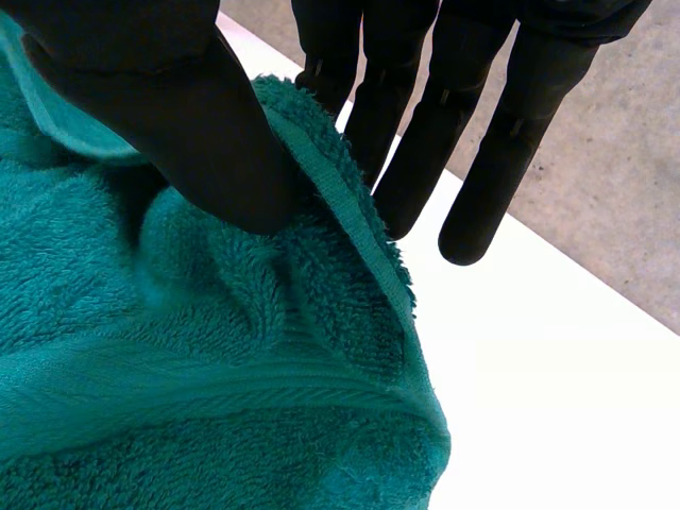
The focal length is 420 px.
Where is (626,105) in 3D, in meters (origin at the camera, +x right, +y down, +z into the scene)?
(0.364, -0.183, 0.519)

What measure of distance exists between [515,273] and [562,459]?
0.228m

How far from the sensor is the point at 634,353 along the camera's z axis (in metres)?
0.429

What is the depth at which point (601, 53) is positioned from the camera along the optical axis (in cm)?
51.7

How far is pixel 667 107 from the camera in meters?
0.500

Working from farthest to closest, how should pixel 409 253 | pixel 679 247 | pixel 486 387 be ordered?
pixel 679 247, pixel 409 253, pixel 486 387

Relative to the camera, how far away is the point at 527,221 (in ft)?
2.022

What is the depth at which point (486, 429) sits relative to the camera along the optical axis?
0.240 metres

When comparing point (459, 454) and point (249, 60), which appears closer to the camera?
point (459, 454)

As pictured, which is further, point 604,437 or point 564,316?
point 564,316

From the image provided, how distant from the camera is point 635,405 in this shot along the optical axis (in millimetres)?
343

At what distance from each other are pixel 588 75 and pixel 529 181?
0.148 m

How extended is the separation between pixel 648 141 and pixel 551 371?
14.82 inches

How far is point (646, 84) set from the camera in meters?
0.504

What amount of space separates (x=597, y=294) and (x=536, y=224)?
0.438 ft

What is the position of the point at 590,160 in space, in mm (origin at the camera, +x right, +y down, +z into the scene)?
(340, -121, 556)

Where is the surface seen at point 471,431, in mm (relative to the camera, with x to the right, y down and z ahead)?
(76, 101, 234)

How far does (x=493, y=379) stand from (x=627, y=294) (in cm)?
42.3

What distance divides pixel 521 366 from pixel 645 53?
0.440 m

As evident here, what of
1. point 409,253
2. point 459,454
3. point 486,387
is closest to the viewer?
point 459,454

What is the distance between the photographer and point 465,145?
63.1cm

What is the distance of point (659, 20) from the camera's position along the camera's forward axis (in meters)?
0.483

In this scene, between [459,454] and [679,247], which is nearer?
[459,454]
